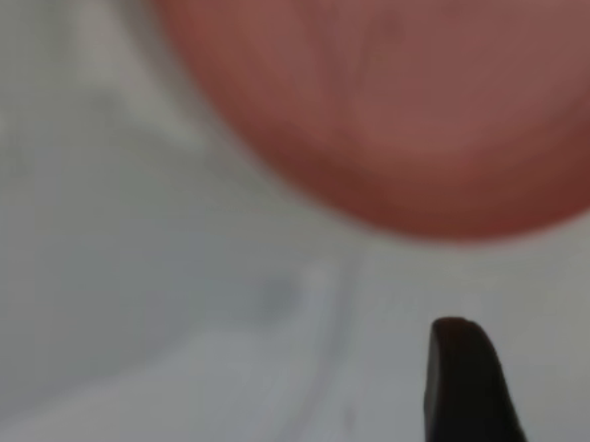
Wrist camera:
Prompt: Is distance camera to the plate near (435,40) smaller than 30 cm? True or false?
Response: True.

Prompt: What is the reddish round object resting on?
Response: The reddish round object appears to be on a pale, whitish-grey surface.

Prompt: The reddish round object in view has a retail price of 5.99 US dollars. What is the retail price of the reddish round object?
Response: 5.99 US dollars

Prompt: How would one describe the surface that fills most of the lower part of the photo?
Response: A blurry, pale whitish-grey surface

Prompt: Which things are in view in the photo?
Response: A reddish round object that looks like a plate or shallow dish, a pale surface, and a dark gripper finger are in view.

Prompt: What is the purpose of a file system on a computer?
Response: A file system organises how data is stored, named and retrieved on a storage device.

